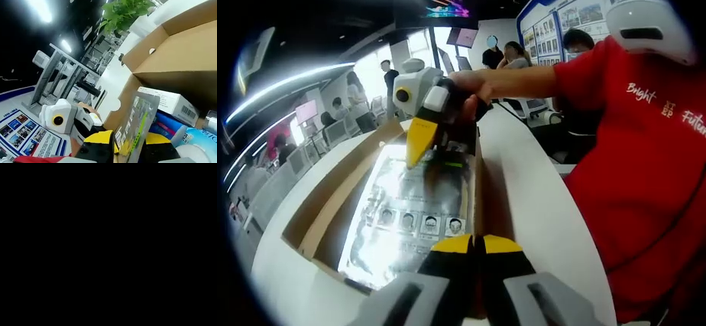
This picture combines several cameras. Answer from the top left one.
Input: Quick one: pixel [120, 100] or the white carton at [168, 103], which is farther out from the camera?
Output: pixel [120, 100]
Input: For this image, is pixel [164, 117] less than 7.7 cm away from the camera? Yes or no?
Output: no
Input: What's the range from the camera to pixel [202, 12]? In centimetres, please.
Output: 12.7 cm
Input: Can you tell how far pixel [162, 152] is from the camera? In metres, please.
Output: 0.064 m
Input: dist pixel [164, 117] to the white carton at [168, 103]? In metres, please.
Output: 0.019 m
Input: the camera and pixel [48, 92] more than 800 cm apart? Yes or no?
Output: no
